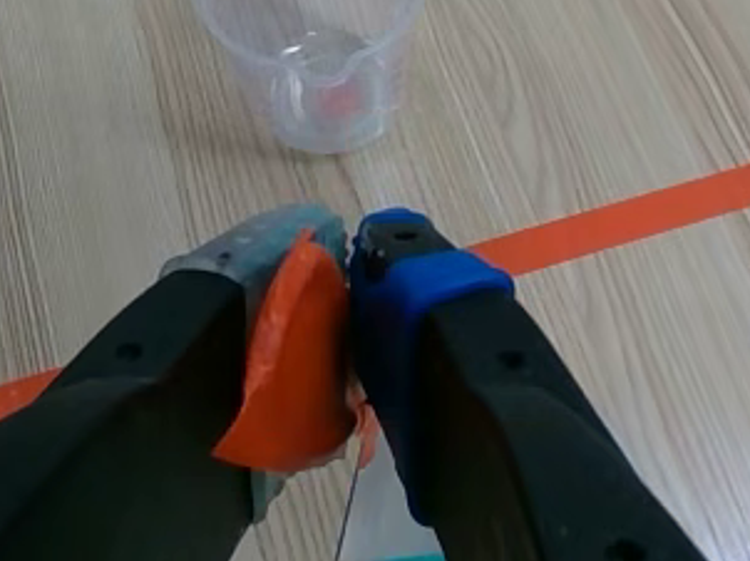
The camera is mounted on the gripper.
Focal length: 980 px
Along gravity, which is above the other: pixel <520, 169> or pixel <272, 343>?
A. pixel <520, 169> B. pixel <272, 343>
B.
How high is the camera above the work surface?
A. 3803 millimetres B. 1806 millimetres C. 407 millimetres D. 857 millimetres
C.
